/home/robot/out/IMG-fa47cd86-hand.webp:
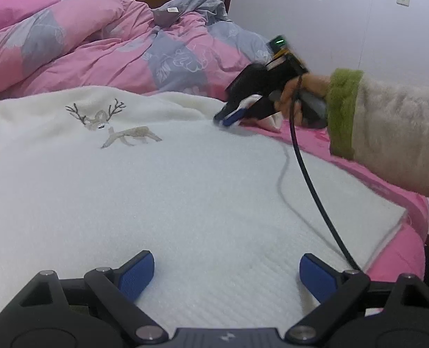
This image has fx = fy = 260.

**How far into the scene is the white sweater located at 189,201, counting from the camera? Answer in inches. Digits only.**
8.1

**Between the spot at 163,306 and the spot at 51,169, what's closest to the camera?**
spot at 163,306

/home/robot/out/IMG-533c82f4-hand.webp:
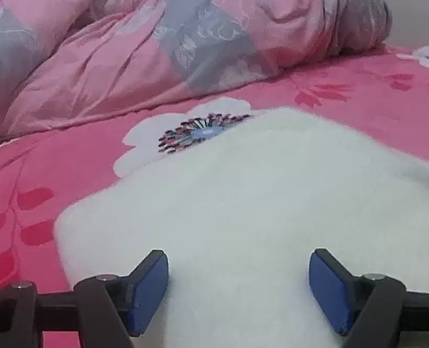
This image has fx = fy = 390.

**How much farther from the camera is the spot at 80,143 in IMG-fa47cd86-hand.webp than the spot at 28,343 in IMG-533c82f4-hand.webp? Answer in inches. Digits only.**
8.6

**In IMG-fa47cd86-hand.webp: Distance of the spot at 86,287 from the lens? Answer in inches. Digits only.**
3.2

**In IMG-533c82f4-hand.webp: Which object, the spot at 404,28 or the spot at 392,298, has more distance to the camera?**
spot at 404,28

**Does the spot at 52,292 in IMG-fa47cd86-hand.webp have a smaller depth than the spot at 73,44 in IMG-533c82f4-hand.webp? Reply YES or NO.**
YES

